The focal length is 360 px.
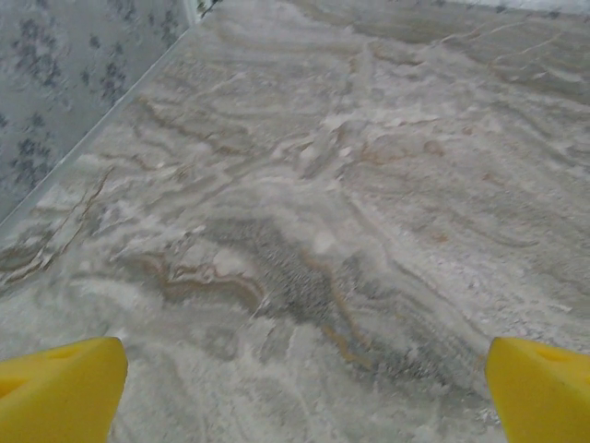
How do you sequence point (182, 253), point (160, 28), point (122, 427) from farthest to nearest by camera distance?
point (160, 28)
point (182, 253)
point (122, 427)

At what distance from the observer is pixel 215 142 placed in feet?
0.839

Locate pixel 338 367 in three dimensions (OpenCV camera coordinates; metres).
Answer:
(0.018, 0.066, 0.164)

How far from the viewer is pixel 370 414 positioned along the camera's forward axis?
153mm

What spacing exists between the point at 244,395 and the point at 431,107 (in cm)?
23.8

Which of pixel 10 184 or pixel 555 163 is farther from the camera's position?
pixel 10 184

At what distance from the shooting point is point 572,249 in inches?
7.83

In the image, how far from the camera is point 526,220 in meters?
0.211

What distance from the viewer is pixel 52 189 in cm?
23.2

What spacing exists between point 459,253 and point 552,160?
0.109 m

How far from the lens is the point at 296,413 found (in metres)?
0.153

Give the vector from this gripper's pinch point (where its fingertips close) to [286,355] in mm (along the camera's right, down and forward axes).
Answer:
(-8, 27, 75)

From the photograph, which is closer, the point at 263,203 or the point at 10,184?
the point at 263,203

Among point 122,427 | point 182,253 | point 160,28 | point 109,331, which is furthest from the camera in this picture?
point 160,28

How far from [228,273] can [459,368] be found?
12.2 cm

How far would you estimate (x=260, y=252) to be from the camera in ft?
0.662

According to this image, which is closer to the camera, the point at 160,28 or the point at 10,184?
the point at 10,184

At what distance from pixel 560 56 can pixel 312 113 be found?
0.233 meters

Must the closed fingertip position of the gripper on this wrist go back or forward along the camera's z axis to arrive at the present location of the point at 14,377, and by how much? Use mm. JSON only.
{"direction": "back", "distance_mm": 22}

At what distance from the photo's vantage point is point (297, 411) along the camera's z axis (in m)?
0.154

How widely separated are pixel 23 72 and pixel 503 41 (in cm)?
40.5

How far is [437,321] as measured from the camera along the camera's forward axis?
176mm

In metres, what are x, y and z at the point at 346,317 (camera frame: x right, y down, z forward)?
(0.023, 0.047, 0.178)

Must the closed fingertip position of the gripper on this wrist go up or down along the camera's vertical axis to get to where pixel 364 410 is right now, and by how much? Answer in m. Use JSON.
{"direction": "down", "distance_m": 0.045}

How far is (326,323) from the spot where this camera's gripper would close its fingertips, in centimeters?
8.6

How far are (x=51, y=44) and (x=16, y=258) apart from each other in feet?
0.598

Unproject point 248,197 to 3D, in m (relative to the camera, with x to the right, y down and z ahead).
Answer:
(-0.032, -0.016, 0.226)
